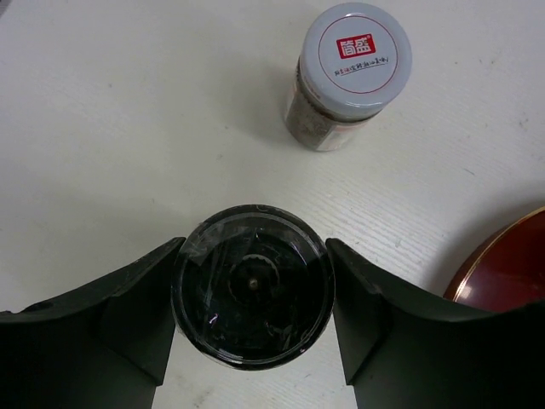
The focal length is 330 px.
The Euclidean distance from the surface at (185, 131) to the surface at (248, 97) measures 58 millimeters.
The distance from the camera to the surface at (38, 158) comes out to 255 millimeters.
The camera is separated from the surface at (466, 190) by 276 millimeters.
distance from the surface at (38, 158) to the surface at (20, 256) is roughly 76 millimeters
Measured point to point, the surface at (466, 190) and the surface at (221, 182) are 203 millimeters apart.
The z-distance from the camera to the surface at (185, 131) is 264 millimeters.
